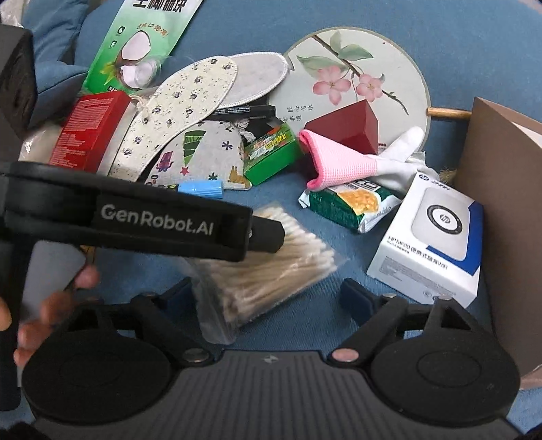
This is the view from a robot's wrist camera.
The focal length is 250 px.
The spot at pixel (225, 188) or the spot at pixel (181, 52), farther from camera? spot at pixel (181, 52)
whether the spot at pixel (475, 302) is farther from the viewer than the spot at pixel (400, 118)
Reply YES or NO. NO
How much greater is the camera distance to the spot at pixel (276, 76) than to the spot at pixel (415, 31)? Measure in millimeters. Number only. 93
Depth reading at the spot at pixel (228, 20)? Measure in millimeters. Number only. 274
